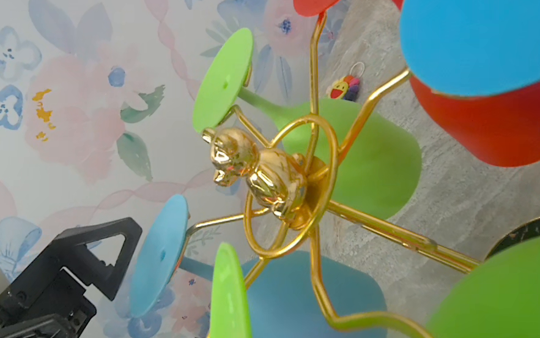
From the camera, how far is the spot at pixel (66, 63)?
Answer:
approximately 61 cm
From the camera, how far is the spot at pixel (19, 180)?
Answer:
approximately 61 cm
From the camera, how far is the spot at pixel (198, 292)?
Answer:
approximately 79 cm
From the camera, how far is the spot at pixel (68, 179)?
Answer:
approximately 64 cm
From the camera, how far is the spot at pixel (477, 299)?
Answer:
approximately 12 cm
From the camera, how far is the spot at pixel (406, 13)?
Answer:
approximately 14 cm
